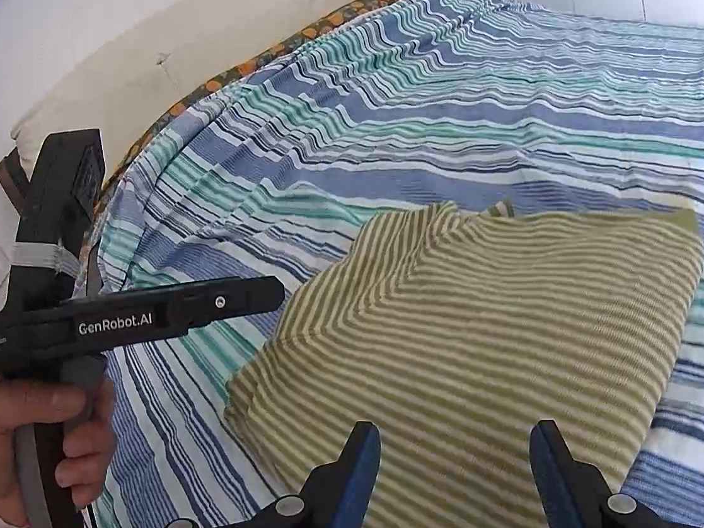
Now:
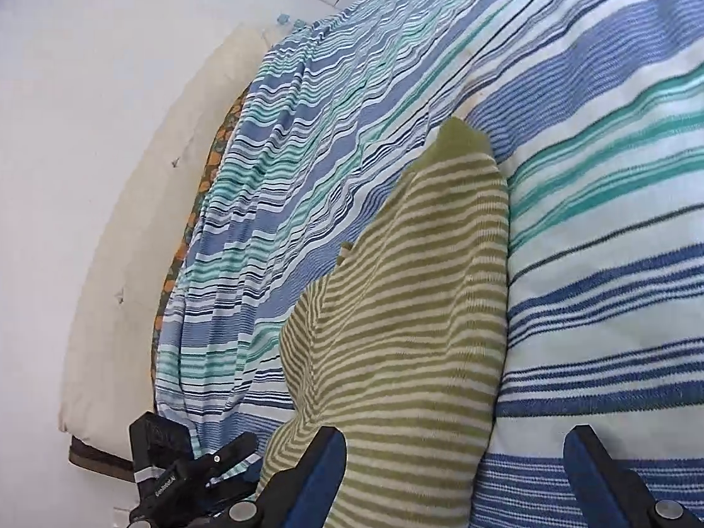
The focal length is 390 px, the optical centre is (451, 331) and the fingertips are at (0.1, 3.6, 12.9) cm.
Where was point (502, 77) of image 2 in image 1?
out of view
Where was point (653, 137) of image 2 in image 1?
out of view
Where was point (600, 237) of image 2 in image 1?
out of view
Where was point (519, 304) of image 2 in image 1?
[698, 363]
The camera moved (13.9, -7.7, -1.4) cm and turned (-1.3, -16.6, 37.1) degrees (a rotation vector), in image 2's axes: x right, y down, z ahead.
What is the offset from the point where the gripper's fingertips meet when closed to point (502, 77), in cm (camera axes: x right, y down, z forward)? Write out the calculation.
Same point in image 1: out of view, so can't triangulate
Depth by eye ~ 20.8 cm
Right of the camera ~ 3.2 cm
Down from the camera ~ -16.2 cm
From the fingertips = (right, down, depth) - fingertips = (3.2, -16.2, 20.8) - (0.1, 3.6, 12.9) = (3.1, -19.8, 7.9) cm
Is that point where the fingertips would close? no
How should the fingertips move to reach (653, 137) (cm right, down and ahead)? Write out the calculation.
Same point in image 1: out of view, so can't triangulate
Depth by eye ~ 11.6 cm
Right of the camera ~ 7.4 cm
Down from the camera ~ -7.1 cm
From the fingertips = (right, down, depth) - fingertips = (7.4, -7.1, 11.6) - (0.1, 3.6, 12.9) = (7.3, -10.7, -1.3) cm
Is that point where the fingertips would close? no
